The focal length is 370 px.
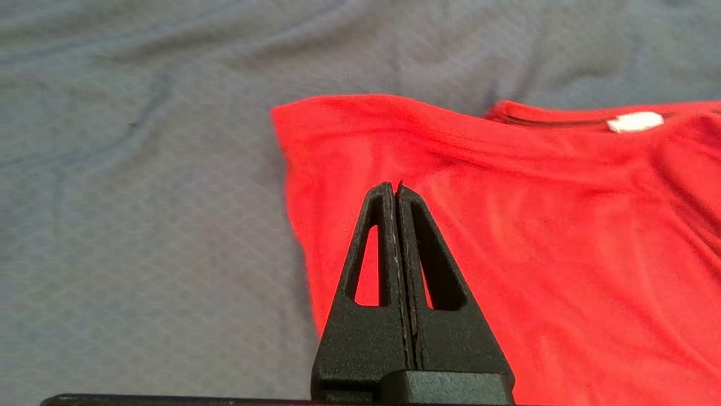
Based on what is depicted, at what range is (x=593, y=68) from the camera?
25.4 centimetres

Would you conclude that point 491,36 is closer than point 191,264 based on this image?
No

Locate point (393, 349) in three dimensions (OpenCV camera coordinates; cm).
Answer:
(0.7, 3.0, 7.8)

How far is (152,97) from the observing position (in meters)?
0.199

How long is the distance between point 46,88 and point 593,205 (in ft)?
1.030

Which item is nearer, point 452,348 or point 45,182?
point 452,348

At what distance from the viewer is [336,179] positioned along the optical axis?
19.3 cm

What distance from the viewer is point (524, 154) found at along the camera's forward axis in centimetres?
20.8

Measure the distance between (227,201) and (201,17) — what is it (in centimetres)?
10.8

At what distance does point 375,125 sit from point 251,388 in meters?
0.154

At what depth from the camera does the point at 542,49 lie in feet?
0.812

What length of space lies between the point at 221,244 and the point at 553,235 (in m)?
0.191

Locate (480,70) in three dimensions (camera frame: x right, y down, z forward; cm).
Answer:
(7.8, -8.9, 23.6)

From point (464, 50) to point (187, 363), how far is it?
0.801ft

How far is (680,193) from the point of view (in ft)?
0.752

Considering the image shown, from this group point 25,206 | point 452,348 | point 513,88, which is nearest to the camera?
point 452,348

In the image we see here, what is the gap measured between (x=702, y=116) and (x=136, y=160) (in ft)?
1.121

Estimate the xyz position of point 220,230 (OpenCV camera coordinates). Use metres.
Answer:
(-0.074, 0.012, 0.195)

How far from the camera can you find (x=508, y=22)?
246 mm

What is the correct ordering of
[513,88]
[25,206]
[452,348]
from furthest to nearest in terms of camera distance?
[513,88] > [25,206] > [452,348]

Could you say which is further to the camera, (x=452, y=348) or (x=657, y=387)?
(x=657, y=387)

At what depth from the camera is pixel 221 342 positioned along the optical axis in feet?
0.624

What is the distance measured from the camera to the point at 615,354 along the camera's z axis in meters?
0.207
